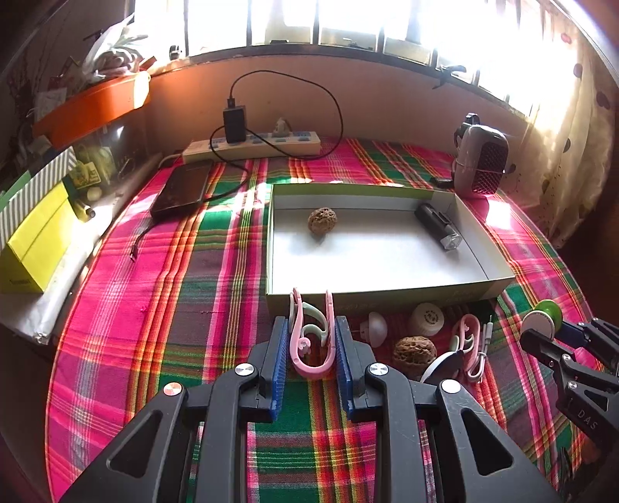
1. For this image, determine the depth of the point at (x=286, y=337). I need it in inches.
4.1
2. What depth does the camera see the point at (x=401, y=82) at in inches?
15.2
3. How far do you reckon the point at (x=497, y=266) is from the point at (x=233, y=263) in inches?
10.9
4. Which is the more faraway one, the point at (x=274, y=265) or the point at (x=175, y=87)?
point at (x=175, y=87)
